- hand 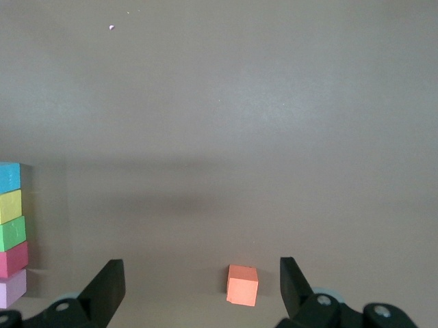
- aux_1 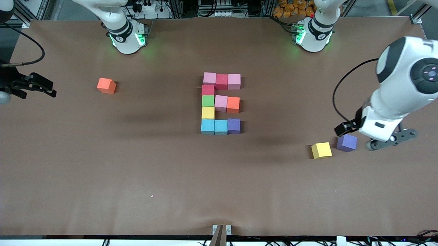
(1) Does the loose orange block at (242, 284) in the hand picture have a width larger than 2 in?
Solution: Yes
